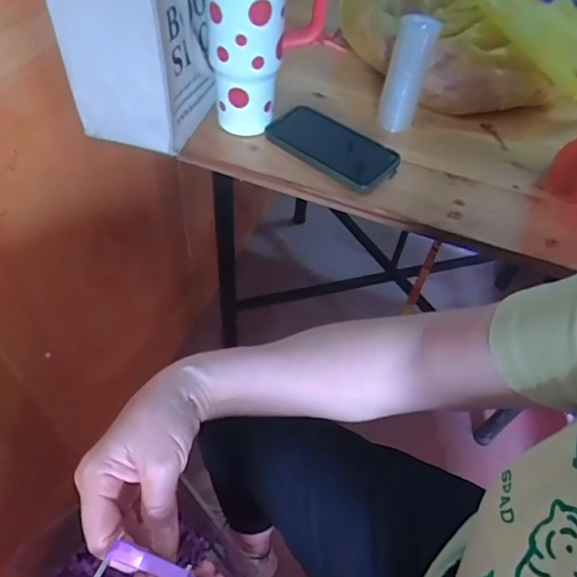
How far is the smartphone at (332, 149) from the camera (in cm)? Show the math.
Edge pixels: (278, 118), (391, 177)
True size across the view ≈ 15.6 cm
Size in pixels = √((391 − 278)² + (177 − 118)²) = 127 px
Focal length ≈ 480 px
Distance = focal length × true size / size in pixels = 480 × 15.6 / 127 = 59.0 cm
